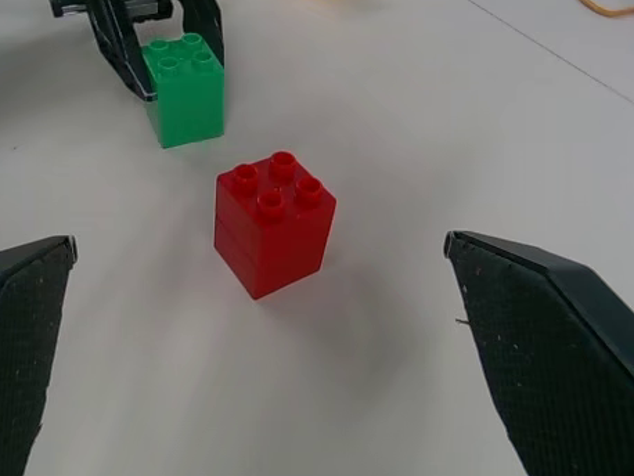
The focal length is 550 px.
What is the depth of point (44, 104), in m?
0.286
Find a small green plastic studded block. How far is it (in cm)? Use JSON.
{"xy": [186, 112], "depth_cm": 25.3}
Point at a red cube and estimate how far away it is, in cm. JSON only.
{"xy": [276, 209], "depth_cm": 17.8}
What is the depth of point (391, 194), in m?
0.251
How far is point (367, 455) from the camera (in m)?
0.166
